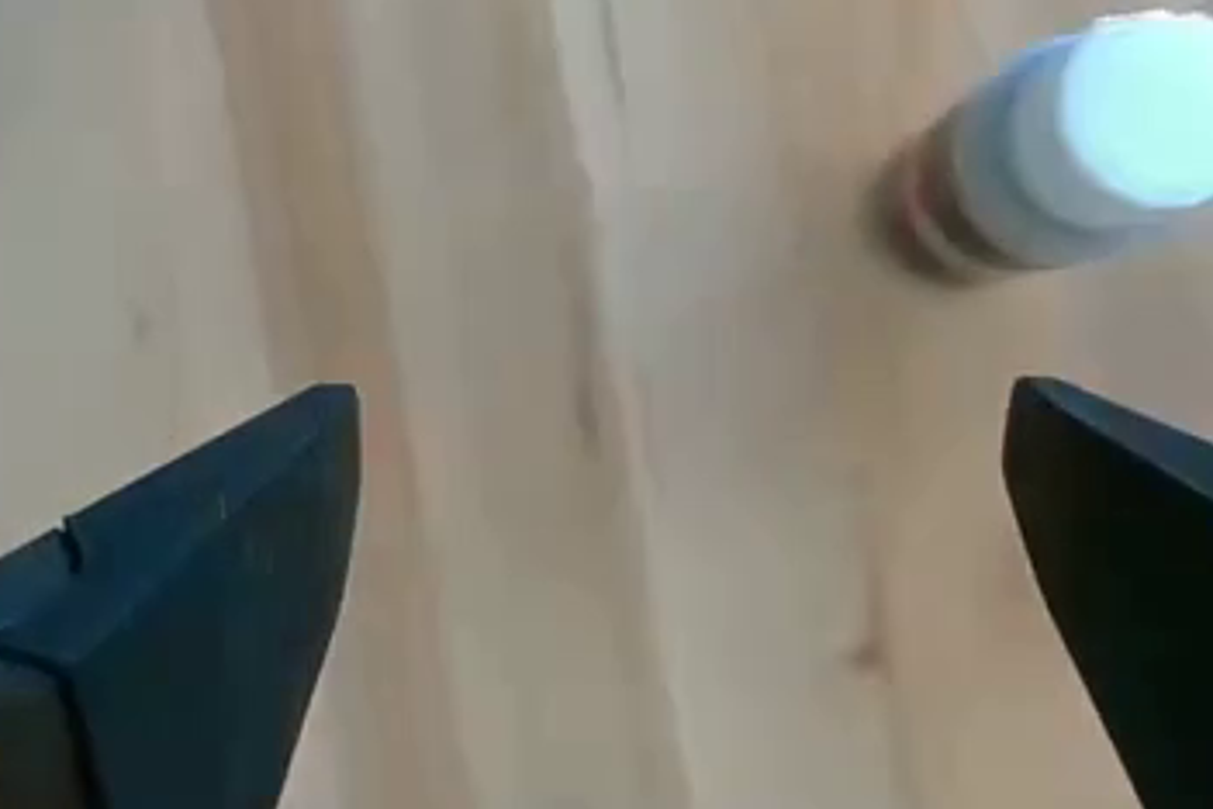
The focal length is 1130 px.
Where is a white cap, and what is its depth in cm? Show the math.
Position in the image: (1145, 112)
Edge pixels: (1138, 15), (1138, 226)
Apparent size = 226 - 15 = 211 px
Physical size ~ 2.7 cm
Depth = focal length * physical size / apparent size = 1130 * 2.7 / 211 = 14.5 cm
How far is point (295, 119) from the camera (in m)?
0.244
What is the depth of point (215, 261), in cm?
24.1
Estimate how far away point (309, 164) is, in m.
0.242
